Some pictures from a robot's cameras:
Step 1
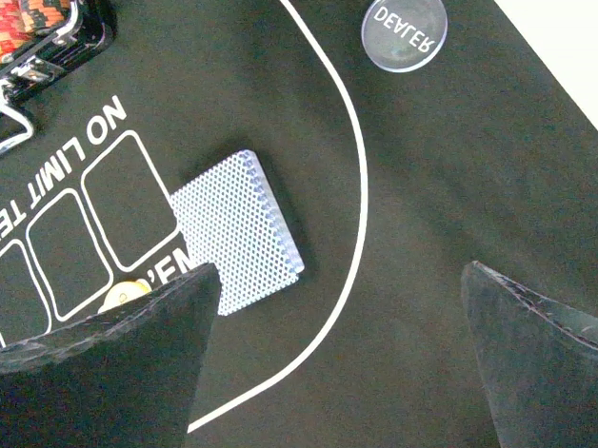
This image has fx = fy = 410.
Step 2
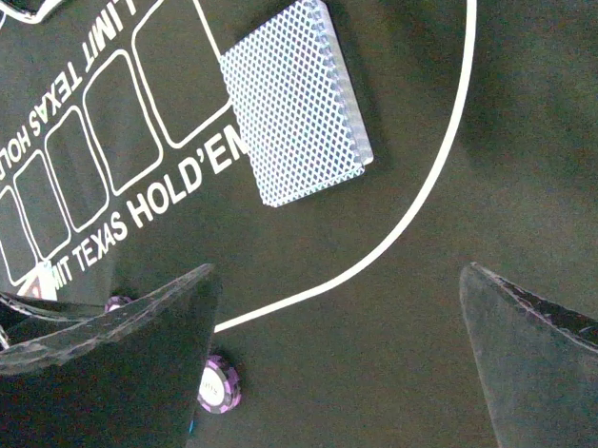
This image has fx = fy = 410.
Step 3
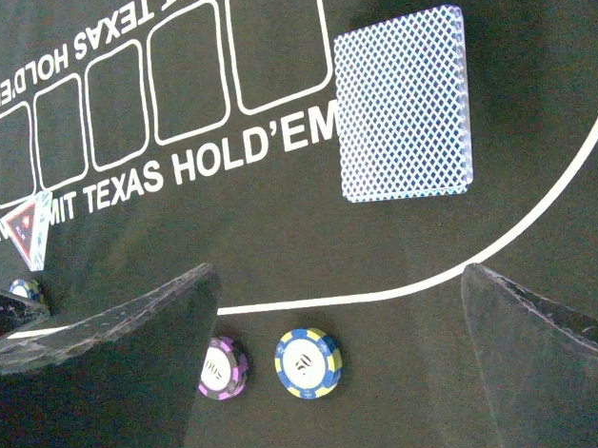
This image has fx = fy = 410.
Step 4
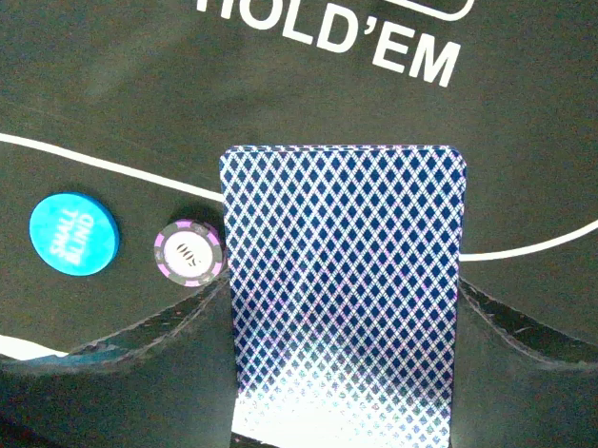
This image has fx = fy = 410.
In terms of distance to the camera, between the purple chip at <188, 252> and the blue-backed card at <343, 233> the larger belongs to the purple chip.
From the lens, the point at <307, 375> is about 0.12 metres away.
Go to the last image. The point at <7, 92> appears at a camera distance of 0.24 metres.
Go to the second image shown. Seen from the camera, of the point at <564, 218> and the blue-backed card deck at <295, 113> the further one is the blue-backed card deck at <295, 113>.
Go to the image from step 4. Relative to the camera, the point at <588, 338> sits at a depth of 0.24 metres.
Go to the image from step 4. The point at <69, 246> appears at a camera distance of 0.25 metres.
